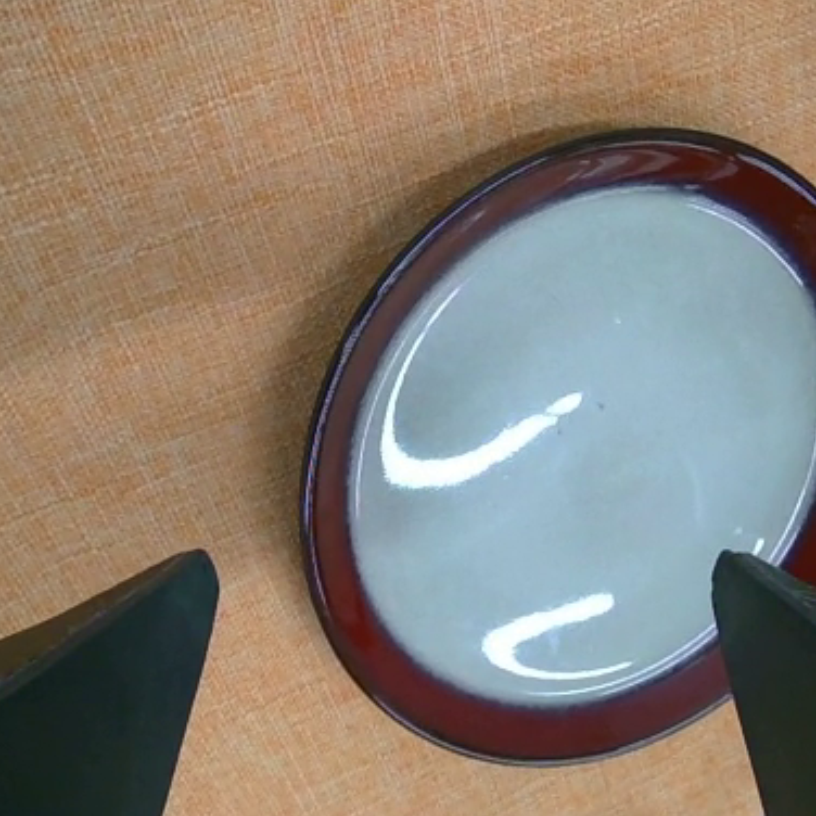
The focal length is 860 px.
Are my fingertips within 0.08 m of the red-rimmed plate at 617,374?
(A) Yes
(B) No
B
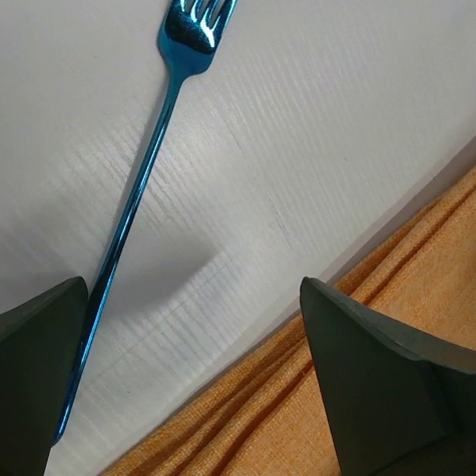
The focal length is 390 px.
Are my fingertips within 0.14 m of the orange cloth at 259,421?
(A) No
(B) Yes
B
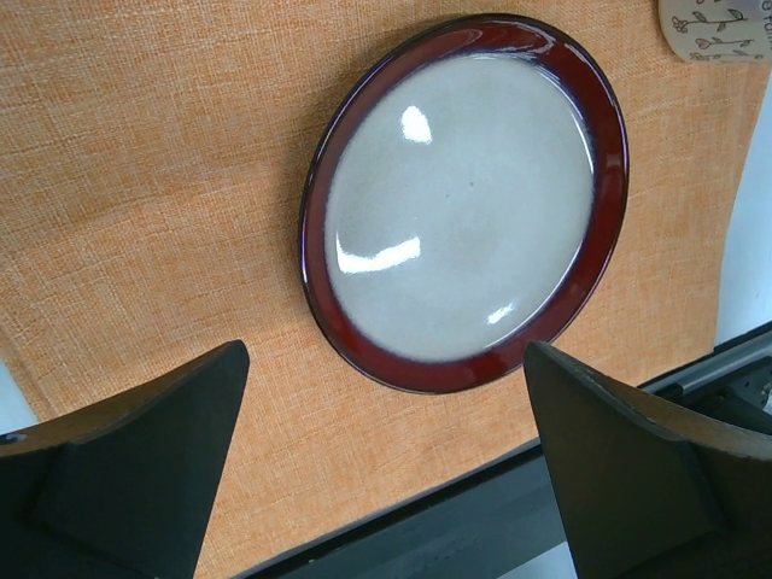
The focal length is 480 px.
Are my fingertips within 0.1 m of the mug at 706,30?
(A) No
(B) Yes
A
